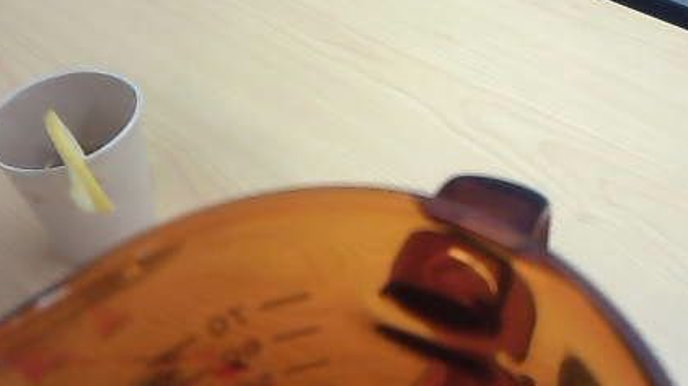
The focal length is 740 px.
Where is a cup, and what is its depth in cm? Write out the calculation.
Pixel: (98, 103)
Edges: (39, 79), (127, 239)
Size in pixels = √((127 − 39)² + (239 − 79)²) = 183 px
Real size ≈ 9.8 cm
Depth = focal length × real size ÷ size in pixels = 740 × 9.8 ÷ 183 = 39.6 cm
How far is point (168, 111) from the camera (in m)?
0.519
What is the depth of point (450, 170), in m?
0.488
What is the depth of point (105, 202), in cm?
34.0
